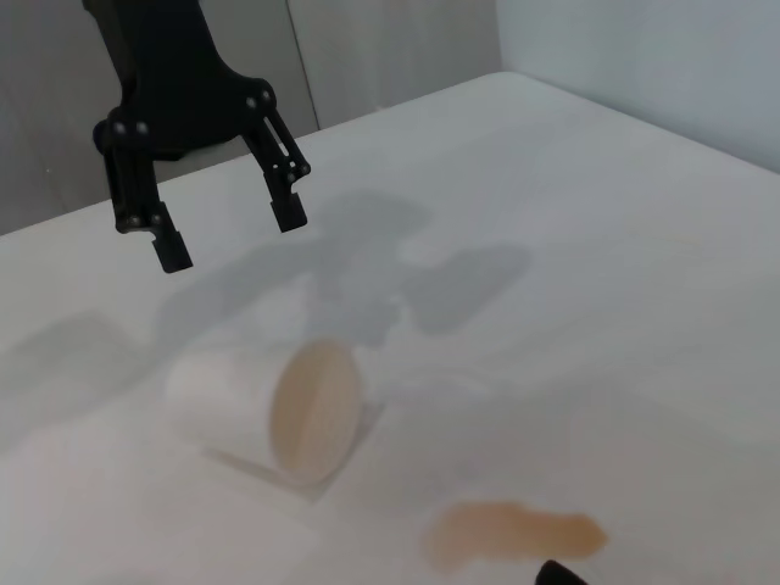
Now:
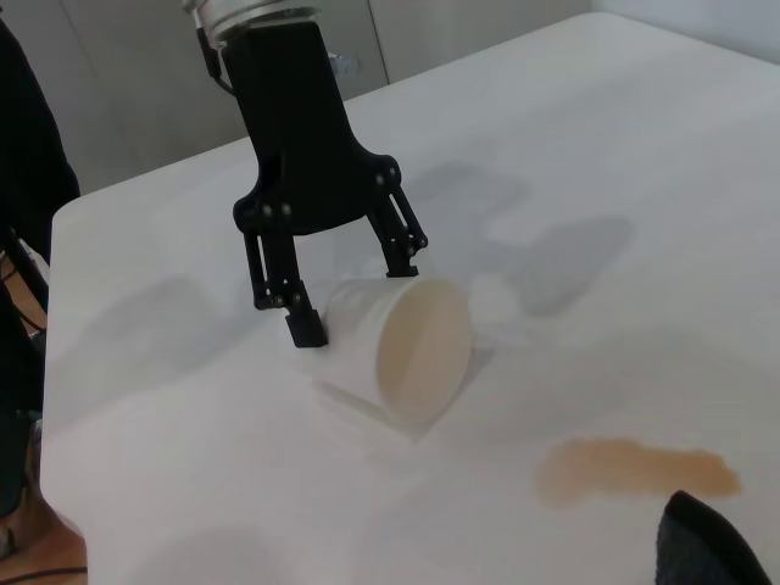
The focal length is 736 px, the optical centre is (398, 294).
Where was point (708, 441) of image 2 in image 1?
[585, 504]
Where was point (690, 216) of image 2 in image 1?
[581, 280]
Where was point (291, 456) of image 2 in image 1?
[182, 522]
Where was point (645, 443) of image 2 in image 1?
[527, 505]
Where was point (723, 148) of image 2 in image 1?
[615, 215]
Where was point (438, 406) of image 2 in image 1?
[333, 469]
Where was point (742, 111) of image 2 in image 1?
[634, 180]
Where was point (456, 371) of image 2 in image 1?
[353, 433]
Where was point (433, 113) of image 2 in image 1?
[349, 169]
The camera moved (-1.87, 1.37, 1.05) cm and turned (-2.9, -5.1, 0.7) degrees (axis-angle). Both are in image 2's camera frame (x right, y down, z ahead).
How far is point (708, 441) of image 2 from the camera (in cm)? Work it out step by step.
In image 1: (585, 504)
Lens distortion: small
Corrected for the turn = (585, 504) rotated by (2.9, 5.1, -0.7) degrees = (656, 467)
Parallax in x = 656 − 708 = -52 px
Pixels from centre = 656 − 398 = 258 px
Depth = (focal length × move right − pixels from centre × move ahead) / parallax = (736 × (-1.87) − 258 × 1.05) / (-52) = (-1376.32 − 270.9) / (-52) = -1647.22 / (-52) = 31.7 cm
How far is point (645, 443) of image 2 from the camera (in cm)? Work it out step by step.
In image 1: (527, 505)
Lens distortion: small
Corrected for the turn = (527, 505) rotated by (2.9, 5.1, -0.7) degrees = (596, 467)
Parallax in x = 596 − 645 = -49 px
Pixels from centre = 596 − 398 = 198 px
Depth = (focal length × move right − pixels from centre × move ahead) / parallax = (736 × (-1.87) − 198 × 1.05) / (-49) = (-1376.32 − 207.9) / (-49) = -1584.22 / (-49) = 32.3 cm
